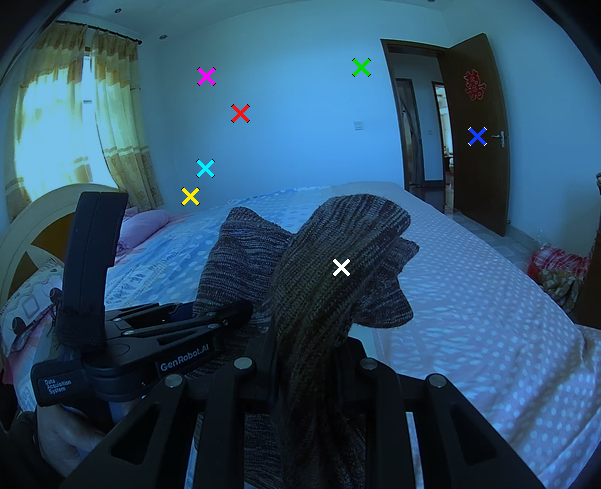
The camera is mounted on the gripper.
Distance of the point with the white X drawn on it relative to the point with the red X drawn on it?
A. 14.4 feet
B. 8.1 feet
B
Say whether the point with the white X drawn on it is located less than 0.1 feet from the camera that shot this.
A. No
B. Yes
A
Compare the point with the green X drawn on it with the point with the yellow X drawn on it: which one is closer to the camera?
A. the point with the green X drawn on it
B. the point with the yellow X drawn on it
A
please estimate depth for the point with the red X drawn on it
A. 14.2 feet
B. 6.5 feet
B
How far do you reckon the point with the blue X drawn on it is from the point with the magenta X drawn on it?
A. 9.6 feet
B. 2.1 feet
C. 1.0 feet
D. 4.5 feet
A
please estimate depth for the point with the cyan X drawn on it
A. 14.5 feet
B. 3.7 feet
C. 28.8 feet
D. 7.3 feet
D
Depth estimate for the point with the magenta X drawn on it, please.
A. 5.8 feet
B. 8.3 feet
A
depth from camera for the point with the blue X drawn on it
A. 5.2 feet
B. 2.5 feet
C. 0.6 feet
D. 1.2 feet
A
